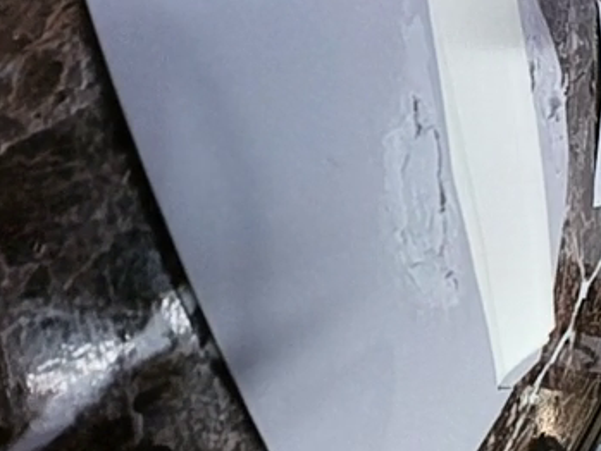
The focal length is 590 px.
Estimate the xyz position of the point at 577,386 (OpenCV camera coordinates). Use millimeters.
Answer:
(160, 98, 312)

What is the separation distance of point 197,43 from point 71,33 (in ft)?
0.075

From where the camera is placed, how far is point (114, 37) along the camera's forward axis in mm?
84

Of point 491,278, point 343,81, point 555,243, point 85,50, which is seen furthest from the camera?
point 555,243

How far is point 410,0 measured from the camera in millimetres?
138

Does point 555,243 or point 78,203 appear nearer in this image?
point 78,203

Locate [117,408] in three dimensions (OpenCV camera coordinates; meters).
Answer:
(-0.031, 0.031, 0.093)

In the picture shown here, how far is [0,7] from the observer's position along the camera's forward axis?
0.070m

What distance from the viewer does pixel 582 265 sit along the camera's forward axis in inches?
11.24

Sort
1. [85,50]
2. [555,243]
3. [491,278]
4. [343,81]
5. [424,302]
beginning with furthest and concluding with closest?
[555,243]
[491,278]
[424,302]
[343,81]
[85,50]

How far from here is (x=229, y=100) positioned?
0.333ft

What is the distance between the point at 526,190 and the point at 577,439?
219mm

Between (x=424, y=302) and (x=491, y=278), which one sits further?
(x=491, y=278)

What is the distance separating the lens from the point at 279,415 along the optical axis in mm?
121

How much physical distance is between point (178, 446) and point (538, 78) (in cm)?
18.5

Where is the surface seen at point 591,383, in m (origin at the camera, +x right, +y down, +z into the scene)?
(0.185, 0.106, 0.341)

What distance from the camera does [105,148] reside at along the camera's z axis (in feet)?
0.284

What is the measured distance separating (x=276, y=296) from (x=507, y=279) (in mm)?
118

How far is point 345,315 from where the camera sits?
0.436 ft

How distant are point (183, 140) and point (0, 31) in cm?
3.5

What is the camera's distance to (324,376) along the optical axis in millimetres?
130

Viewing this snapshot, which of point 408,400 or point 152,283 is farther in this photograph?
point 408,400

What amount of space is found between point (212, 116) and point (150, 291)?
0.031 meters
